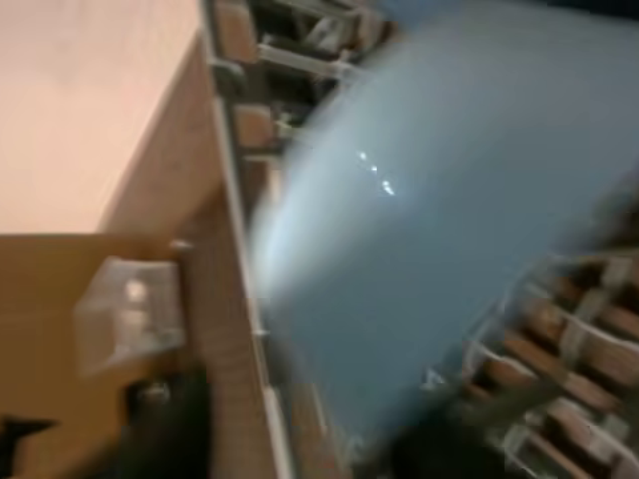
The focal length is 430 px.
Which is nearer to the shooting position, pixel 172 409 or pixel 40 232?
pixel 172 409

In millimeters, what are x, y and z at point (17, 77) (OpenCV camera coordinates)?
(-411, -221, 554)

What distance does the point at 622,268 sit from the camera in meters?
0.191

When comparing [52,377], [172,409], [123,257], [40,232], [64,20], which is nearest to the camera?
[172,409]

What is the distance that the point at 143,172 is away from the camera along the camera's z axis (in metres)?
0.757

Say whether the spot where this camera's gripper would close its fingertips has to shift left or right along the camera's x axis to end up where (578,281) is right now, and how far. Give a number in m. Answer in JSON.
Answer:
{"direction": "right", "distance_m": 0.124}

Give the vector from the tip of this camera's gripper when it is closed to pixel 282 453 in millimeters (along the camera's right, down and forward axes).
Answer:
(-12, 79, 134)

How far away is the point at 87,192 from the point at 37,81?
1.238 feet

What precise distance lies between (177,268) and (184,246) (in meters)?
0.035

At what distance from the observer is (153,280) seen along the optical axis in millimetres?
576

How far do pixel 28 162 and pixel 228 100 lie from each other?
67.2cm

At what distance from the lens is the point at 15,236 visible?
3.356 ft

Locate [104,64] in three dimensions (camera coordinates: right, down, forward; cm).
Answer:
(-29.5, -24.1, 56.9)

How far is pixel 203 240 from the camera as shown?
0.546 metres

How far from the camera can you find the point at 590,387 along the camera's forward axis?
20.1cm

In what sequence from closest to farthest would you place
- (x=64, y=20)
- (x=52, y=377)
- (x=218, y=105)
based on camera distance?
(x=218, y=105) → (x=64, y=20) → (x=52, y=377)

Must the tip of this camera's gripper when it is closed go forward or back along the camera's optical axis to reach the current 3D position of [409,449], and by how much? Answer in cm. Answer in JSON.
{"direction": "back", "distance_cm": 3.4}

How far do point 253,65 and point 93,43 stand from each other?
0.353m

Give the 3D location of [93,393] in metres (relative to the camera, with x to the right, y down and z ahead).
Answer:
(-0.557, 0.380, 1.022)

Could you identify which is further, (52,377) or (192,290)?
(52,377)

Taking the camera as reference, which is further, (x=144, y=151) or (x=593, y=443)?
(x=144, y=151)

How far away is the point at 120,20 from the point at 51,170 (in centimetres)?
42.4

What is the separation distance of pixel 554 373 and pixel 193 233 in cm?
45.9

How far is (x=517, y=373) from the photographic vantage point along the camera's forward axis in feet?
0.742

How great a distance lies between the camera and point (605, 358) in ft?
0.643

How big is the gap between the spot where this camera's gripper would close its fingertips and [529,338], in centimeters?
16.9

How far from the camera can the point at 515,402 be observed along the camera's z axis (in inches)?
8.88
